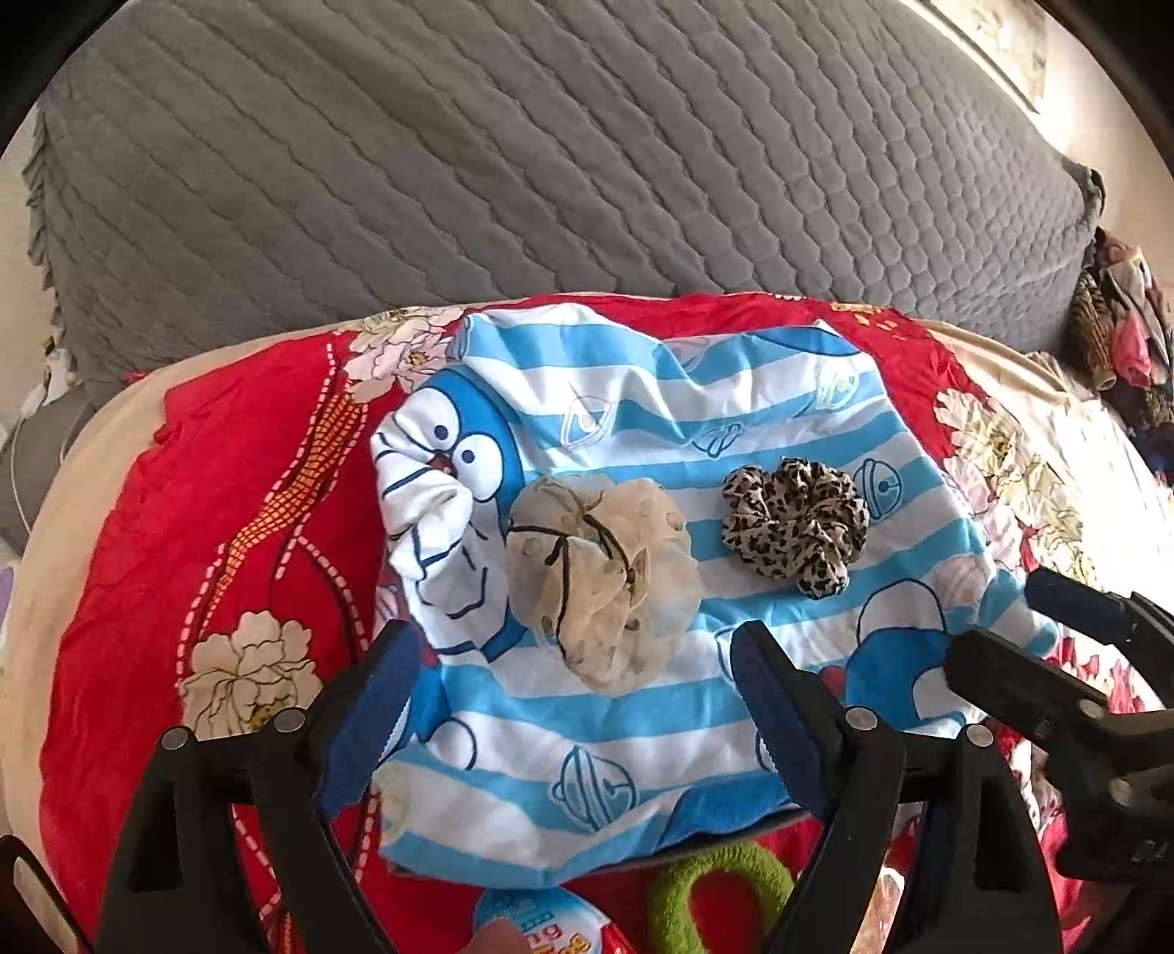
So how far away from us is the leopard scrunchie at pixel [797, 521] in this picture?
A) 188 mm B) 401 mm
A
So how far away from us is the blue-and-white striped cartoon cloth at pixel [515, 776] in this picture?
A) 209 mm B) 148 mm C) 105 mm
B
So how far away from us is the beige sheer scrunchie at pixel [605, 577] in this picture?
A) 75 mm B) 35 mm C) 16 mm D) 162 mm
D
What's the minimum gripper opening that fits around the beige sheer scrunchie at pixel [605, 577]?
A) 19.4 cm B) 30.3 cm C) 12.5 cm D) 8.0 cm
D
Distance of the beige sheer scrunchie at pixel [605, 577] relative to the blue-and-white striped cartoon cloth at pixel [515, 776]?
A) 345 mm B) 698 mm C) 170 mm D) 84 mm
D
